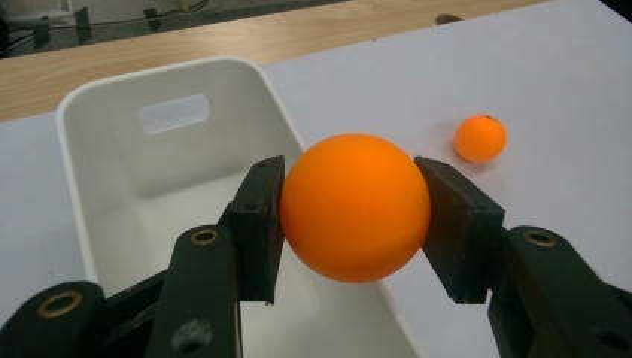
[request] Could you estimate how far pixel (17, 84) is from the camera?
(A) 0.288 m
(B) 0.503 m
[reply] A
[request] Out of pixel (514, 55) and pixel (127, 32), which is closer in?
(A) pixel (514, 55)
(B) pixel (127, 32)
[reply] A
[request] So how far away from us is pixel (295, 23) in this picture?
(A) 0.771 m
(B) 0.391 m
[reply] B
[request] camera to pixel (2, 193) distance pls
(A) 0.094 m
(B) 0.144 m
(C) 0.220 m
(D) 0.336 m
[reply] C
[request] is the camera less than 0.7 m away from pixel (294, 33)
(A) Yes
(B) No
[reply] A
